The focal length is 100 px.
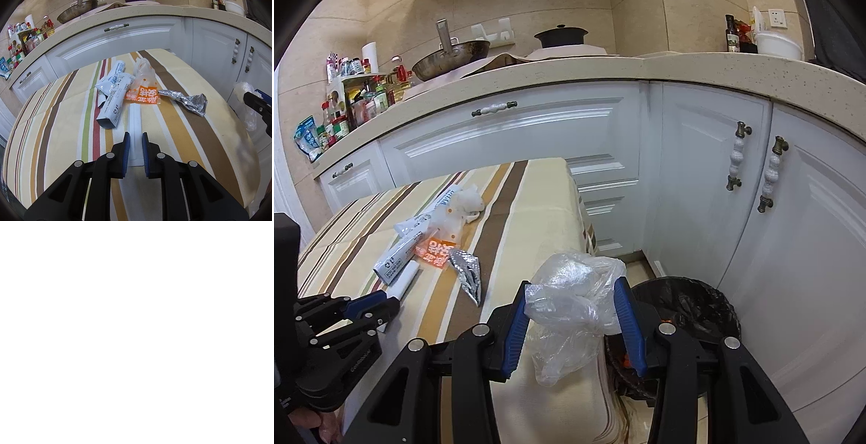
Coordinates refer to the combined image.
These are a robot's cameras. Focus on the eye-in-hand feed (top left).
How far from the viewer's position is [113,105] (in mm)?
139

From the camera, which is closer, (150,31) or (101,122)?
(101,122)

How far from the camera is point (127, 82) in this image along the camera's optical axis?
6.96 inches

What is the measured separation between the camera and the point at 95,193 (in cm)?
3.9

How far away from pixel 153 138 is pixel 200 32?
61.1 cm

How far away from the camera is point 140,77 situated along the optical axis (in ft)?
0.557

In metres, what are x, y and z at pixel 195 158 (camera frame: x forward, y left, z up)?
(0.100, -0.069, -0.058)

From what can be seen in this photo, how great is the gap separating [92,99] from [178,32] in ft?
2.032

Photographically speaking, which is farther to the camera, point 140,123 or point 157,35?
point 157,35

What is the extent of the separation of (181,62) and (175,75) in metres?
0.081

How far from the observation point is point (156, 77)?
22.0cm

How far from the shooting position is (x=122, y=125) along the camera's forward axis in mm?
151

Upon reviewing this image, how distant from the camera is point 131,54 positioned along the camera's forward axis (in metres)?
0.355

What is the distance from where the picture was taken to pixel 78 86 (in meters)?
0.264

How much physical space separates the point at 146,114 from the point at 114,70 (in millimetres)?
140

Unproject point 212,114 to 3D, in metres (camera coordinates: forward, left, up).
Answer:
(0.133, -0.119, -0.008)

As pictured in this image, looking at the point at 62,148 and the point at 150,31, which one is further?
the point at 150,31
